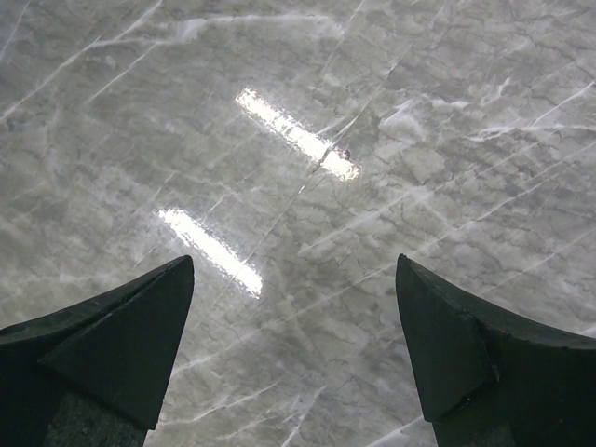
If I'm looking through this camera, how far away is the point at column 61, row 413? Reply in plain English. Looks like 7.2 centimeters.
Please report the distance between the lens and the point at column 45, row 268. Reply in plain English. Approximately 22.7 centimeters.
what is distance of the point at column 397, row 335 to the camera
Reply in plain English. I'd estimate 19.3 centimeters.
I'd like the distance from the camera to the point at column 401, row 413. Reply in plain English. Close to 19.1 centimeters.
Does the point at column 430, row 286 lie farther from the camera than the point at column 98, row 60? no
Could you estimate how far the point at column 345, row 99 is from the camera? Reply in plain English. 20.2 centimeters or so.
